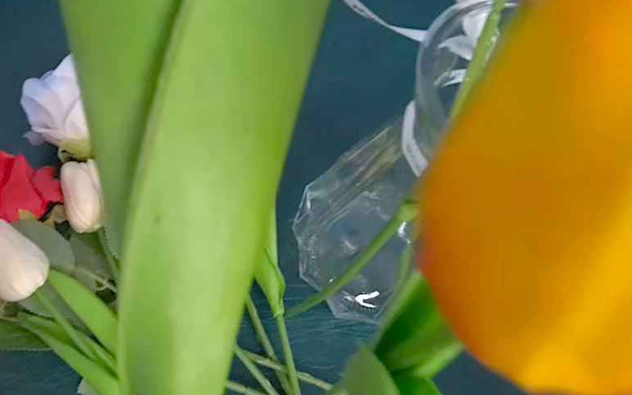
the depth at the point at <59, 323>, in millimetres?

Roughly 293 millimetres.

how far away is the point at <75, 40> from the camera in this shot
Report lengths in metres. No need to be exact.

Roughly 0.07 metres.

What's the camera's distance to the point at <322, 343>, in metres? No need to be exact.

Roughly 0.37 metres.

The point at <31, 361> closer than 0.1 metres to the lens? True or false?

False.

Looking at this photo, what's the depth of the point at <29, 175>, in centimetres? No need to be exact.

Roughly 30 centimetres.

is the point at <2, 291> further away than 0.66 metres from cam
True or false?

False.

